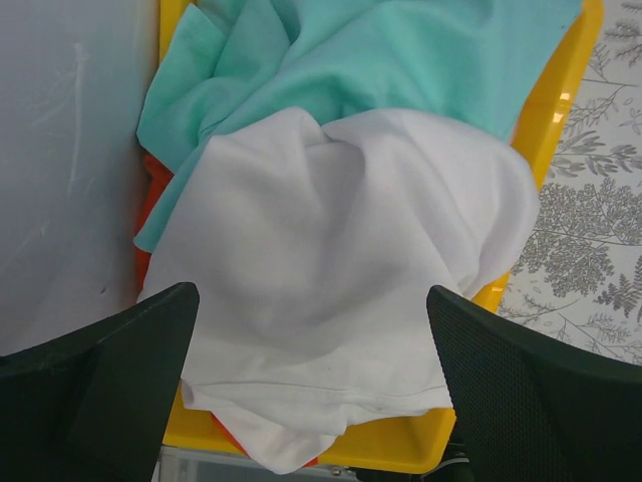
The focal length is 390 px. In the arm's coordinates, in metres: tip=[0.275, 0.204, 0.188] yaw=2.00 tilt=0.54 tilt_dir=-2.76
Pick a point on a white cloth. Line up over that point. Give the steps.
White cloth: at (313, 235)
Where the gripper would land: (308, 264)
Offset right in the picture ≈ 0.002 m
Offset up in the picture ≈ 0.014 m
Picture right, in the arm's axes = (cos(yaw), sin(yaw)) = (cos(2.00), sin(2.00)) = (-0.416, 0.909)
Picture up, in the arm's axes = (-sin(yaw), cos(yaw)) = (-0.909, -0.416)
Move = offset right × picture right + offset up × picture up = 0.002 × (-0.416, 0.909) + 0.014 × (-0.909, -0.416) = (-0.014, -0.004) m
Target = tip + move = (0.275, 0.204) + (-0.014, -0.004) = (0.261, 0.200) m
Length of the move = √((-0.014)² + (-0.004)²) = 0.015 m
Lined up before the move (within 0.02 m)? 0.015 < 0.02, so yes
